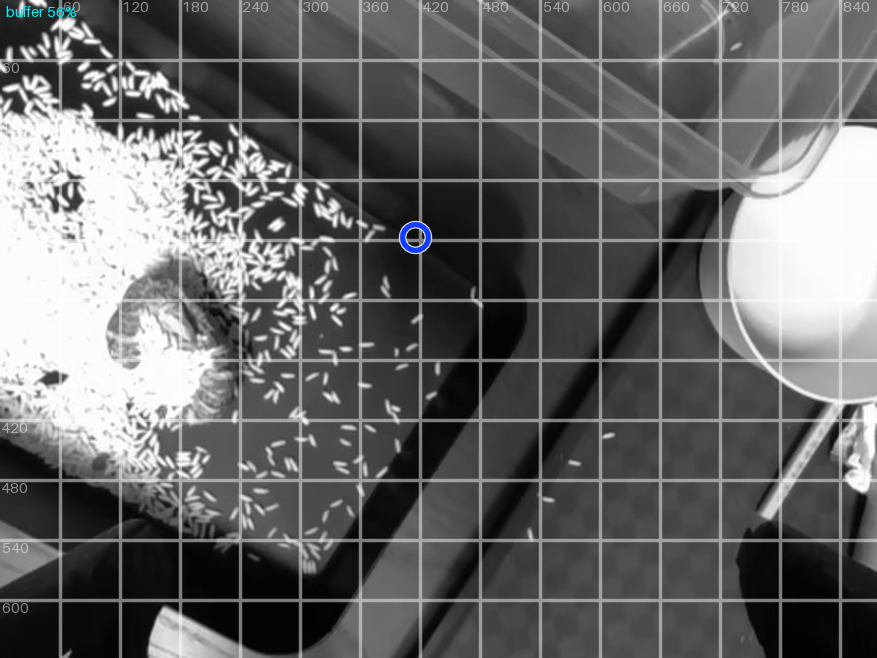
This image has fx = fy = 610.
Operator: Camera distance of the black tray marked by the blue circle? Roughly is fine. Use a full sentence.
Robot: The depth of the black tray marked by the blue circle is 11 in.
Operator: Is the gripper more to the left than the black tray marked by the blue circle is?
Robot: No
